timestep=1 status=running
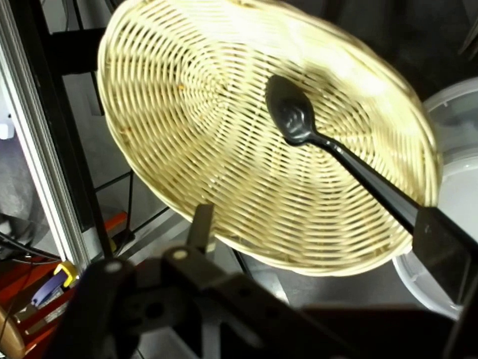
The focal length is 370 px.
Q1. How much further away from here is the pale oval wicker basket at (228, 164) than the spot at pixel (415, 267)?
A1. Roughly 5.6 centimeters farther from the camera.

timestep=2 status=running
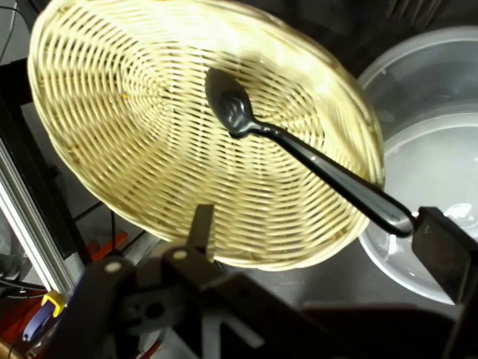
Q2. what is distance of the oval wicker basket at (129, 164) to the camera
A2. The depth is 29.8 centimeters.

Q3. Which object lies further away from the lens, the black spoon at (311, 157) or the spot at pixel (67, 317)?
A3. I'd go with the black spoon at (311, 157).

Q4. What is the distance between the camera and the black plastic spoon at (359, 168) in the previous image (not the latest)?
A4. The depth is 20.0 centimeters.

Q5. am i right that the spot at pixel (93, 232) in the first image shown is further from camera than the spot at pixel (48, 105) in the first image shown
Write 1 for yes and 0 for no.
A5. 1

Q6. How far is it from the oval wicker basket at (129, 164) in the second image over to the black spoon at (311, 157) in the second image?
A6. My estimate is 16.8 centimeters.

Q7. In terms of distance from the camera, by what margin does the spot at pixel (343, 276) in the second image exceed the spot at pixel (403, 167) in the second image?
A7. The gap is 7.2 centimeters.

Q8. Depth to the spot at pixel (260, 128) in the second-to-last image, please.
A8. 27.9 centimeters.

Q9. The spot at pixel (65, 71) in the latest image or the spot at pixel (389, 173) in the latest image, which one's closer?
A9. The spot at pixel (389, 173) in the latest image is nearer.

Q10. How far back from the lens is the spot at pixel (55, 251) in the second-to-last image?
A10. It's about 60.8 centimeters away.

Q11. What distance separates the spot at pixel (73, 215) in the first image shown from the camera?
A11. 49.9 centimeters from the camera.

